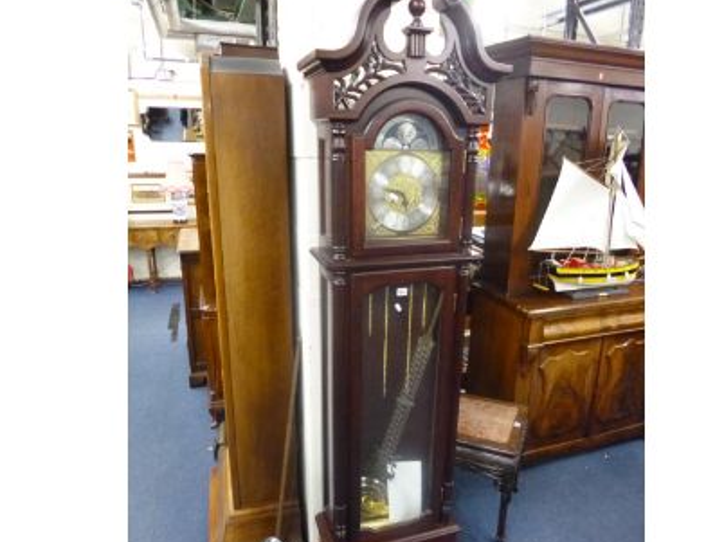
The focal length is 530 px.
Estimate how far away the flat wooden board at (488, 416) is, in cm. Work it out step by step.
Edge pixels: (458, 415), (520, 425)
Real span ≈ 24.7 cm
Span in the image = sqrt((520 - 458)^2 + (425 - 415)^2) = 63 px
Depth = focal length * real span / span in the image = 530 * 24.7 / 63 = 207.8 cm
